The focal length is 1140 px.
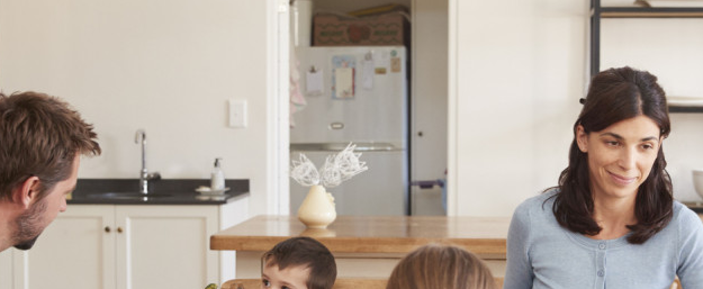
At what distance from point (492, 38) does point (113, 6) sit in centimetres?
168

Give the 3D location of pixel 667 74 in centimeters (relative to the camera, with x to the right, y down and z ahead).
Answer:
(134, -30, 479)

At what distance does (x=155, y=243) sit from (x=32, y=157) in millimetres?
2883

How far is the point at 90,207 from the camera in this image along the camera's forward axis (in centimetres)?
464

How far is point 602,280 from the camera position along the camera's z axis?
7.27 feet

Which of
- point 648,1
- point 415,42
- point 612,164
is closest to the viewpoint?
point 612,164

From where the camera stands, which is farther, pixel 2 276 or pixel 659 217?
pixel 2 276

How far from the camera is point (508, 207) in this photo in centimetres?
488

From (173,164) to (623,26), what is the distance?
2.05 meters

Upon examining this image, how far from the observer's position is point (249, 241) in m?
3.26

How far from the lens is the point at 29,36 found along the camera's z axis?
16.8 feet

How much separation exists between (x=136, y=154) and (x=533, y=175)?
5.76 ft

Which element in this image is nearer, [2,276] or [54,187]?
[54,187]

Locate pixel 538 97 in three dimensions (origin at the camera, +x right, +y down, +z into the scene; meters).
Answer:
(0.80, -0.20, 4.87)

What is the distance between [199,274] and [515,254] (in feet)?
8.07

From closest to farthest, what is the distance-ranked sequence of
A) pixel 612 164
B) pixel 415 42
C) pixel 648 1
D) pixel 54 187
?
pixel 54 187, pixel 612 164, pixel 648 1, pixel 415 42

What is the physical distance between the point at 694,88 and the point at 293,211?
2.85m

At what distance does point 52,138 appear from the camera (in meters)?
1.77

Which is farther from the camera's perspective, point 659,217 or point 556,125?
point 556,125

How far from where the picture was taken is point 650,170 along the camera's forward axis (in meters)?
2.22

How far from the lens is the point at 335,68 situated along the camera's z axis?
680 cm

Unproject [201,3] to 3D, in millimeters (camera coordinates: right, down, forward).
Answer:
(-655, -616, 5021)

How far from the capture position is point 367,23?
7.45 metres
